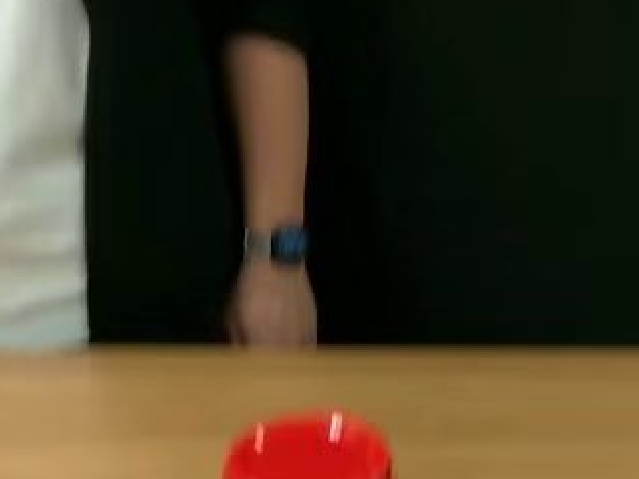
What is the distance between the camera and point [478, 263]? Give it in cm.
=> 79.9 centimeters
Estimate the distance that separates point [403, 477] and point [336, 449]. Give it in cm.
=> 19.1 centimeters
distance camera point [403, 477]
Give it in cm.
=> 46.4 centimeters
What's the distance from my viewpoint to point [336, 449]? Give it in cm.
=> 29.0 centimeters
Is it more than 90 centimeters from the camera to point [286, 3]?
=> No
how far away is point [498, 225] from the camera in this shot
Give it in cm.
=> 79.1 centimeters
